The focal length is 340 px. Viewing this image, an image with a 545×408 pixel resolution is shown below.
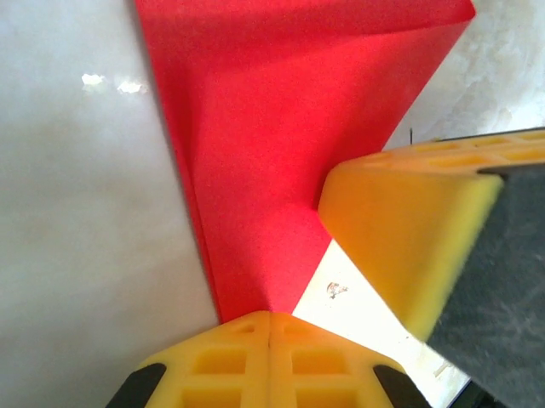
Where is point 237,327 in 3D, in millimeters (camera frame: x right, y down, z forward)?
(-7, 29, 80)

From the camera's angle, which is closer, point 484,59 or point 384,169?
point 384,169

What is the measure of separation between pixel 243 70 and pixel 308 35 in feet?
0.061

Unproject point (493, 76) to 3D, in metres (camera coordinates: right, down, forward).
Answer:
(0.094, -0.054, 0.137)

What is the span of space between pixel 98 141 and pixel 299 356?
0.057 metres

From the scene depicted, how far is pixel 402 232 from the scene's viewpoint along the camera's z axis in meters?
0.064

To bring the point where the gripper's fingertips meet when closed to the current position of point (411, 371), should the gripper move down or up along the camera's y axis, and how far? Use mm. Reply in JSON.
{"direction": "down", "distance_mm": 62}

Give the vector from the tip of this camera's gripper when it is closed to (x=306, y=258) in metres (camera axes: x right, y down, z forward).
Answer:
(0.010, -0.020, 0.001)

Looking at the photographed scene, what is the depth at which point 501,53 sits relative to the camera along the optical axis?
13.5 centimetres

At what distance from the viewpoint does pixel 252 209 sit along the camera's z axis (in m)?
0.077

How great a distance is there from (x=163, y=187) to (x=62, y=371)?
0.130 ft

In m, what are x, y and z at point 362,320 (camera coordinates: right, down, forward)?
(0.038, 0.045, 0.132)

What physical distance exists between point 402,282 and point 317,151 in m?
0.038

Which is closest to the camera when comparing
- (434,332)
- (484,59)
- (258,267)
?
(434,332)

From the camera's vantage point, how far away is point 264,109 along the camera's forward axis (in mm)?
71

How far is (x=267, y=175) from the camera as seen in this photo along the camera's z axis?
7.7 cm

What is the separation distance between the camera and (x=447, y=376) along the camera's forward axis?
0.815 feet

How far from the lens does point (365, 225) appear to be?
73 mm

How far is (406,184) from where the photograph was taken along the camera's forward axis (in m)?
0.063

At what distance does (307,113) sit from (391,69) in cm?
3.4

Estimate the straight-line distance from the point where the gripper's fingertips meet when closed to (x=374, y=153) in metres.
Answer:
0.060

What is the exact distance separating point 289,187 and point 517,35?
0.133m

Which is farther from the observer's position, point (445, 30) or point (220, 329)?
point (445, 30)

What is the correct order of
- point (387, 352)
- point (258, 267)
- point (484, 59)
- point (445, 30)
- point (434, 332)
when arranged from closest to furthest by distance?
1. point (434, 332)
2. point (258, 267)
3. point (445, 30)
4. point (484, 59)
5. point (387, 352)

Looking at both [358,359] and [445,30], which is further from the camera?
[445,30]

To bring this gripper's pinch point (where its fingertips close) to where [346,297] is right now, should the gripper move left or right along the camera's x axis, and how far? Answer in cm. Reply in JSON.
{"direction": "right", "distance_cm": 2.7}

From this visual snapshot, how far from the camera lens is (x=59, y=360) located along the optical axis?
0.062 m
